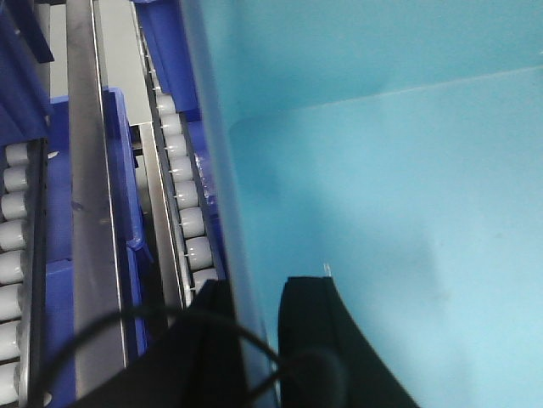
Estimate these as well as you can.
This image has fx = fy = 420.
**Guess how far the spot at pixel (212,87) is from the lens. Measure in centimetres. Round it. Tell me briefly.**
Approximately 11 centimeters.

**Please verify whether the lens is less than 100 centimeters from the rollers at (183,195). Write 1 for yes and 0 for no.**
1

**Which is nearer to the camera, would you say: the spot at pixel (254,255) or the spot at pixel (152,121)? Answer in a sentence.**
The spot at pixel (254,255) is closest.

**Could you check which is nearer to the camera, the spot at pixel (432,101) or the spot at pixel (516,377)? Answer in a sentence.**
The nearer one is the spot at pixel (516,377).

